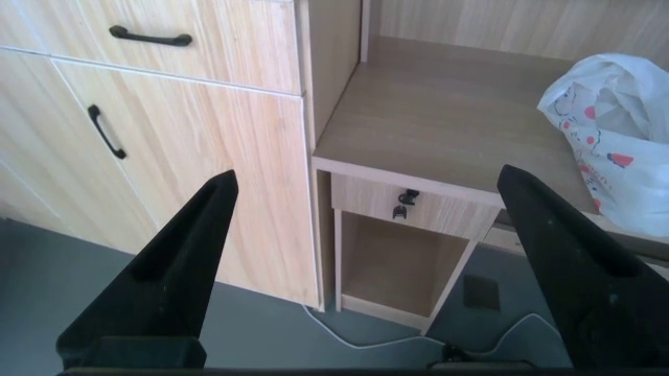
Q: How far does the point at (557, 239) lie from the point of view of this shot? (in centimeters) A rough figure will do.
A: 9
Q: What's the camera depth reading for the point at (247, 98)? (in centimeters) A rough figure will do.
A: 50
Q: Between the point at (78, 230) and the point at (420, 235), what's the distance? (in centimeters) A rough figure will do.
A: 110
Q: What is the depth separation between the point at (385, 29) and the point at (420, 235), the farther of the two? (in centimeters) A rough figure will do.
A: 30
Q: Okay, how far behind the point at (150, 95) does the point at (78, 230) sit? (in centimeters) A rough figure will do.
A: 56
